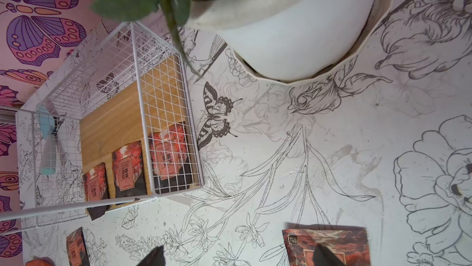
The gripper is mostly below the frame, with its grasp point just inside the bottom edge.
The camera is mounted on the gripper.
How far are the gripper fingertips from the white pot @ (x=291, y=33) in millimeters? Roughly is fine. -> Around 126 mm.
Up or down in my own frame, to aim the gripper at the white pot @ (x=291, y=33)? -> Up.
